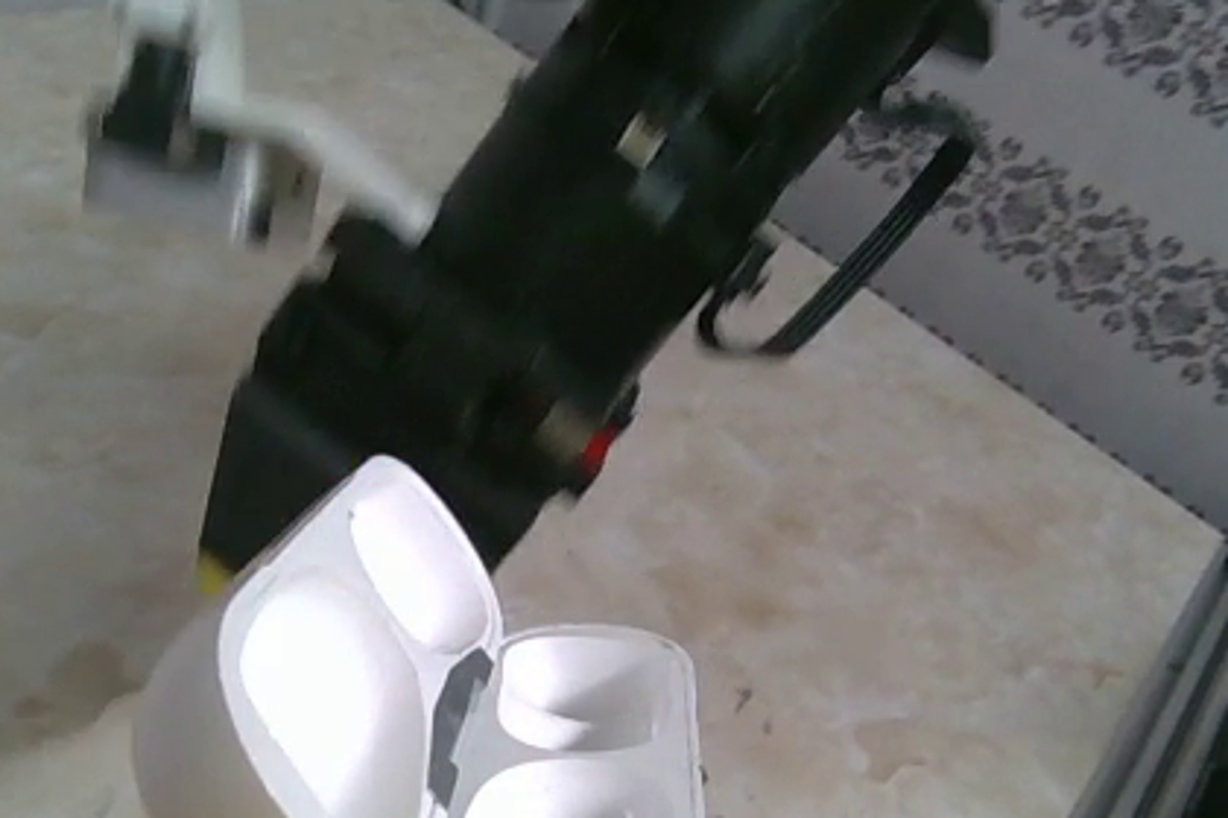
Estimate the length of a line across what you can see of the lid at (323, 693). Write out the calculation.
Real size: about 2.2 cm
Endpoints: (226, 590), (441, 817)
Size in the image = sqrt((441 - 226)^2 + (817 - 590)^2) = 313 px
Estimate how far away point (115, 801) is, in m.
0.350
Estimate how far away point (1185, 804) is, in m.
0.506
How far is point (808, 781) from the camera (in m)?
0.445
